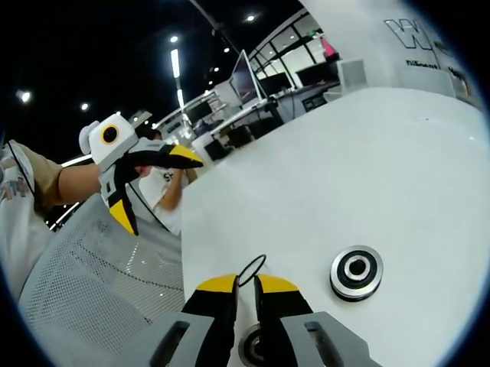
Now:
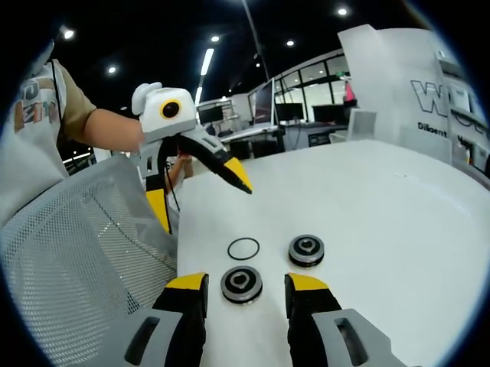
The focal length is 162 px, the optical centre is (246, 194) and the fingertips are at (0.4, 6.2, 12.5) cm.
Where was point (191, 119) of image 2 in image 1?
[131, 135]
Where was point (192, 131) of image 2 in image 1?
[137, 145]
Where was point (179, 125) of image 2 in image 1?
[123, 144]
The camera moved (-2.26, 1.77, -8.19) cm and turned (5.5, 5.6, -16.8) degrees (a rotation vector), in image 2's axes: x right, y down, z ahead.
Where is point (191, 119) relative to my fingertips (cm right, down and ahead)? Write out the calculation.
Same point in image 1: (131, 135)
Lens distortion: too large to triangulate
Depth ≈ 19.7 cm
Right of the camera ≈ -7.6 cm
Down from the camera ≈ -10.3 cm
Offset = (right, down, depth) - fingertips = (-7.6, -10.3, 19.7) - (0.4, 6.2, 12.5) = (-8.0, -16.5, 7.2) cm
Between the fingers? no
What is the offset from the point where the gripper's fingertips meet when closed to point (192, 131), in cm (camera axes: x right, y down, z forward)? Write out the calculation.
Same point in image 1: (137, 145)
Lens distortion: too large to triangulate
Depth ≈ 21.3 cm
Right of the camera ≈ -7.9 cm
Down from the camera ≈ -9.1 cm
Offset = (right, down, depth) - fingertips = (-7.9, -9.1, 21.3) - (0.4, 6.2, 12.5) = (-8.3, -15.3, 8.8) cm
Between the fingers? no
